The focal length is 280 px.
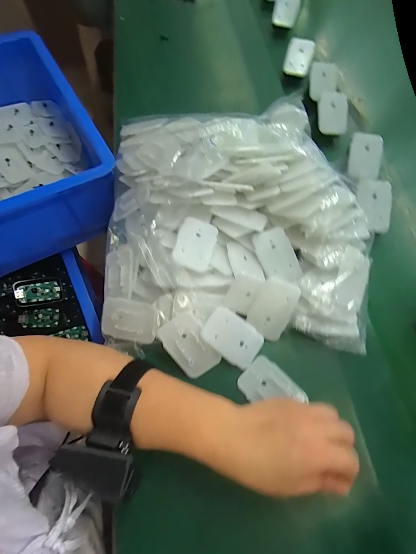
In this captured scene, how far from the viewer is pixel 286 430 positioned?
232 mm

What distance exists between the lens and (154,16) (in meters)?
0.554

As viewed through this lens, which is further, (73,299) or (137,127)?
(73,299)

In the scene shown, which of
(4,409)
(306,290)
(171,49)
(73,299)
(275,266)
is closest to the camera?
(4,409)

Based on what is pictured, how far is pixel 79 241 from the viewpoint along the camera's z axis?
48.5 centimetres

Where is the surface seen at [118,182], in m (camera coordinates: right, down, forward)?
(-0.125, -0.131, 0.392)

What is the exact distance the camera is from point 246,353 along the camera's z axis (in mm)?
310

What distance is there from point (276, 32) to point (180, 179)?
446 millimetres

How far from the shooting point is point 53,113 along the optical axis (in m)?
0.554

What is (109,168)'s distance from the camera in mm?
390

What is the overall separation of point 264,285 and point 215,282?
0.053m

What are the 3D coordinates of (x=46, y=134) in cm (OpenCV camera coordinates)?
(-28.9, -25.6, 50.7)

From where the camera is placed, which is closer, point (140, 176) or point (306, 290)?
point (306, 290)

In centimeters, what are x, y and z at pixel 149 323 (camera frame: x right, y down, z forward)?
(-6.3, 5.1, 30.6)

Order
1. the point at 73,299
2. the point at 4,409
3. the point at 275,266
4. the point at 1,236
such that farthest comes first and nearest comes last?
the point at 73,299, the point at 1,236, the point at 275,266, the point at 4,409

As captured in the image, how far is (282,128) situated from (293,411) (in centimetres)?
34.3

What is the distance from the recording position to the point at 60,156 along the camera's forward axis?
504 millimetres

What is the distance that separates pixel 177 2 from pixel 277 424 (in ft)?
2.488

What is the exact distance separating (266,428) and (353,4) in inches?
57.40

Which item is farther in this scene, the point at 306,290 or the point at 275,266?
the point at 275,266

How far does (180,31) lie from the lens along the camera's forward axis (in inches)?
23.77

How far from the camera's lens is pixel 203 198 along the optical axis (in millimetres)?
332

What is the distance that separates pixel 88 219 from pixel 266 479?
418 mm
